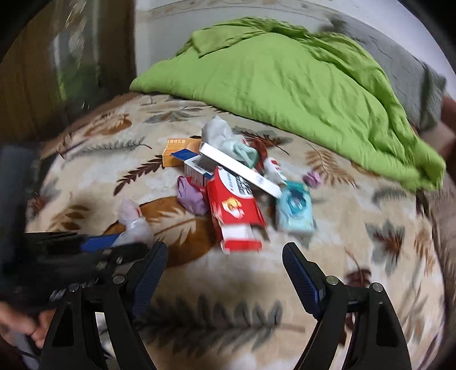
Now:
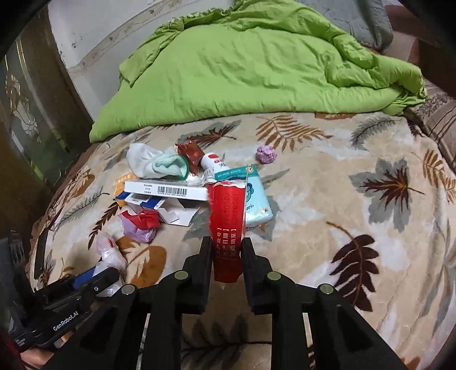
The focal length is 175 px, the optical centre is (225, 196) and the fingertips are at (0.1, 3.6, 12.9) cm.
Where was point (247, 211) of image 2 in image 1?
[298, 220]
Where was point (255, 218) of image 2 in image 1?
[304, 228]
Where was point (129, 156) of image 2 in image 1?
[211, 126]
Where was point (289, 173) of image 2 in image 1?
[328, 203]
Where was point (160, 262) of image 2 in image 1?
[208, 237]
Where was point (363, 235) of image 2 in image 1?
[365, 268]
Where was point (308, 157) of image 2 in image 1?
[343, 197]
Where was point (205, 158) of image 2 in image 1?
[268, 160]
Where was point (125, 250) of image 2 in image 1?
[164, 213]
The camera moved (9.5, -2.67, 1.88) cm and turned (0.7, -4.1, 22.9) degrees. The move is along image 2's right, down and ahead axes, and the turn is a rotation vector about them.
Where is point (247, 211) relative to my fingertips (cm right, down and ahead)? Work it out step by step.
In image 1: (298, 220)
Lens distortion: too large to triangulate
Depth by eye ≈ 19.0 cm
Right of the camera = (x - centre x) × depth / focal length = (247 - 225) × 19.0 / 175 = 2.4 cm
Down from the camera = (y - centre y) × depth / focal length = (211 - 196) × 19.0 / 175 = 1.6 cm
Offset = (right, down, depth) - fingertips = (2.4, 1.6, 19.0) - (0.1, 3.6, 12.9) = (2.3, -2.0, 6.1) cm
Between the fingers? no
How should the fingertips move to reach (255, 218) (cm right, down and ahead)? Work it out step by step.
In image 1: (304, 228)
Lens distortion: too large to triangulate
Depth by eye ≈ 18.8 cm
Right of the camera = (x - centre x) × depth / focal length = (255 - 225) × 18.8 / 175 = 3.2 cm
Down from the camera = (y - centre y) × depth / focal length = (218 - 196) × 18.8 / 175 = 2.4 cm
Offset = (right, down, depth) - fingertips = (3.2, 2.4, 18.8) - (0.1, 3.6, 12.9) = (3.1, -1.2, 5.9) cm
Between the fingers? no
